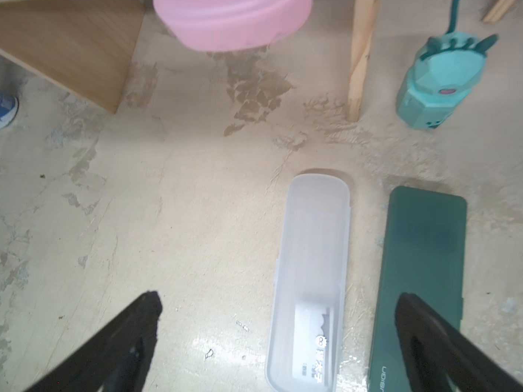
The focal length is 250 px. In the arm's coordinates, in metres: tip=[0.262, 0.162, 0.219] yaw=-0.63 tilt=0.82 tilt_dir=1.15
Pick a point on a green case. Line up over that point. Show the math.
Green case: pixel (423, 243)
Where the gripper would land: (317, 277)
Gap right in the image ~ 0.111 m
Gap up in the image ~ 0.034 m
Image right, in the arm's axes = (cos(yaw), sin(yaw)) = (cos(-0.63), sin(-0.63)) = (0.808, -0.589)
Image up, in the arm's axes = (-sin(yaw), cos(yaw)) = (0.589, 0.808)
Move = gap right * image right + gap up * image up = 0.111 * (0.808, -0.589) + 0.034 * (0.589, 0.808) = (0.110, -0.038) m
New position = tip + move = (0.262, 0.162) + (0.110, -0.038) = (0.372, 0.124) m
Length of the move = sqrt(0.110**2 + (-0.038)**2) = 0.116 m
Already lined up (within 0.02 m)? 0.116 >= 0.02, so no
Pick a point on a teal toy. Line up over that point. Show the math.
Teal toy: pixel (443, 74)
Where the gripper would land: (317, 277)
Gap right in the image ~ 0.127 m
Gap up in the image ~ 0.164 m
Image right, in the arm's axes = (cos(yaw), sin(yaw)) = (cos(-0.63), sin(-0.63)) = (0.808, -0.589)
Image up, in the arm's axes = (-sin(yaw), cos(yaw)) = (0.589, 0.808)
Move = gap right * image right + gap up * image up = 0.127 * (0.808, -0.589) + 0.164 * (0.589, 0.808) = (0.199, 0.058) m
New position = tip + move = (0.262, 0.162) + (0.199, 0.058) = (0.461, 0.220) m
Length of the move = sqrt(0.199**2 + 0.058**2) = 0.207 m
Already lined up (within 0.02 m)? 0.207 >= 0.02, so no
